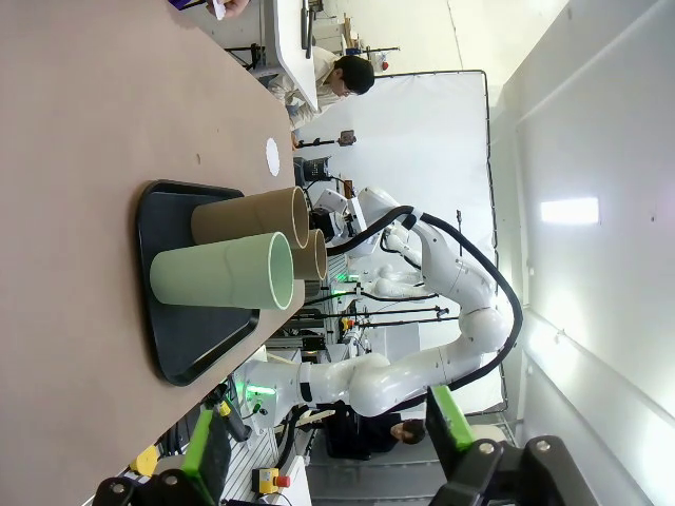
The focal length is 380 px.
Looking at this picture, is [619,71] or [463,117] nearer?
[619,71]

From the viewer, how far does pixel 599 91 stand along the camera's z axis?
205.9 cm

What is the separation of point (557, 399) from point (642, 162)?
2.219 meters

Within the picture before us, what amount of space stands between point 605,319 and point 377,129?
8.287 ft

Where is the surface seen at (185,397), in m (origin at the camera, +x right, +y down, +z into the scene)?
(-0.199, 0.187, 0.476)

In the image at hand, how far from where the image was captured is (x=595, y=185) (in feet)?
7.629

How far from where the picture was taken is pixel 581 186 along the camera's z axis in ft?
8.249

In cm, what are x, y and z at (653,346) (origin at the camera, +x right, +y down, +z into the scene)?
(197.1, 51.9, 169.4)

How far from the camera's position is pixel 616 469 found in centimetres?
187.8

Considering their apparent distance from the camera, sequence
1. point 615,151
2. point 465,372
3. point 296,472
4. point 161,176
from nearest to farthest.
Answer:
point 161,176, point 465,372, point 296,472, point 615,151

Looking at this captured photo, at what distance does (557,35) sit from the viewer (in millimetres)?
2436

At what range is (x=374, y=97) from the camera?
331.1 cm

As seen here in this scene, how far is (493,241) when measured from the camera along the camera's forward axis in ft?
11.269

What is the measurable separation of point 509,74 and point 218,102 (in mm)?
3941

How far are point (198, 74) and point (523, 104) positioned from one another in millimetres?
3785

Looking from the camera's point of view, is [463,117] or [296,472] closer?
[296,472]

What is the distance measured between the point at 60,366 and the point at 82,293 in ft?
0.242

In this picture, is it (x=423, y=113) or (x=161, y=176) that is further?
(x=423, y=113)

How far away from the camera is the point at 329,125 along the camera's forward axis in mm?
3377

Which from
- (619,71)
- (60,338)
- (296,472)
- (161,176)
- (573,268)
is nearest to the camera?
(60,338)

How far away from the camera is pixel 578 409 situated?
8.287 ft

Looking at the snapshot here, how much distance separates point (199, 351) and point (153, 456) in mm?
238

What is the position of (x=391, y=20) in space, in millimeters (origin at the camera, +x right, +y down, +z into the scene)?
(679, -2663, 3620)
